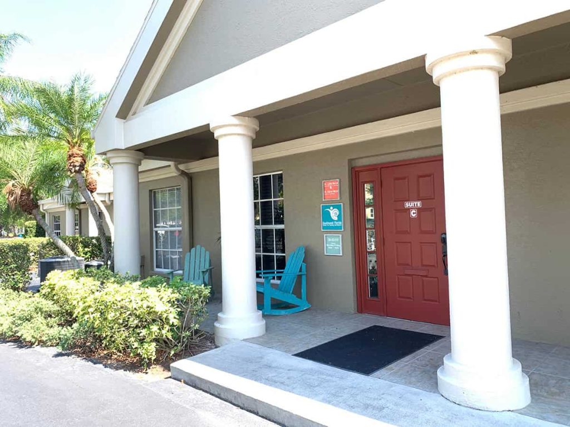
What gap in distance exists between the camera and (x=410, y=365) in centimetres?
420

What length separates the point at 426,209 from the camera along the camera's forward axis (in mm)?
5750

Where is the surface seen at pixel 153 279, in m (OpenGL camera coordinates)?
(-1.84, -0.92, -5.98)

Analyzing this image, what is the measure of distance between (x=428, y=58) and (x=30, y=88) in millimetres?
9688

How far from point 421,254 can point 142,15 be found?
5.80 meters

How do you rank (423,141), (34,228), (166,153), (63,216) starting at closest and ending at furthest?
(423,141)
(166,153)
(63,216)
(34,228)

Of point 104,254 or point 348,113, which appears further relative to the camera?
point 104,254

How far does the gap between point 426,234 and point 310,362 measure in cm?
247

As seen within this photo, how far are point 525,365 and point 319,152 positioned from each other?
409 cm

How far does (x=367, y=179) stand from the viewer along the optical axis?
21.0 ft

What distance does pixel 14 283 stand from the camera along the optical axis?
31.2ft

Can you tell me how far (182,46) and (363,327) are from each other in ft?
15.4

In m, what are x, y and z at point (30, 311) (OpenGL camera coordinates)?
(-3.86, -1.49, -6.50)

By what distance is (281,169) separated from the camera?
24.5ft

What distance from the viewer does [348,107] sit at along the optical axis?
21.0 ft

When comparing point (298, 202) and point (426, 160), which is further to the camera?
point (298, 202)

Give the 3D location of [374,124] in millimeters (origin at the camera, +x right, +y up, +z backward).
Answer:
(1267, 1260, -6031)

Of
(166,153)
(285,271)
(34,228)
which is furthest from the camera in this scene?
(34,228)

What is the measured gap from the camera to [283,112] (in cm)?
631

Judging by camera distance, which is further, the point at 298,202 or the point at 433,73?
the point at 298,202

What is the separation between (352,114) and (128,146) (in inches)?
143

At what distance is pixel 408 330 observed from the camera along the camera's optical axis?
18.0 feet

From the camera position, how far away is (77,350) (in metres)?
5.73
